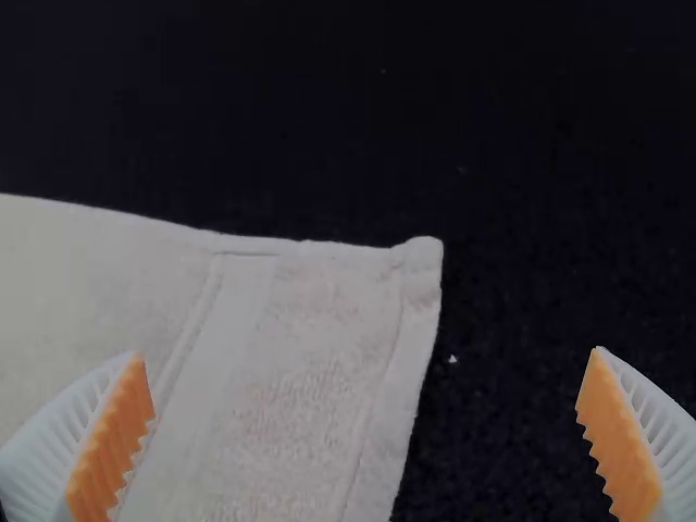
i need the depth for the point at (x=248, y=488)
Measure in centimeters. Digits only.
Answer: 17.0
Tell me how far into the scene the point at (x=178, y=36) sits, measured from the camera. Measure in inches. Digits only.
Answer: 13.3
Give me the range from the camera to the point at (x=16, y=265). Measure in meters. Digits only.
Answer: 0.236
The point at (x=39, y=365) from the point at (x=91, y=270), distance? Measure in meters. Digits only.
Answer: 0.048
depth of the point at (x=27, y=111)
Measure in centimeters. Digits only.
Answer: 31.8
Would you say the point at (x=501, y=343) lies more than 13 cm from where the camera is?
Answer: Yes
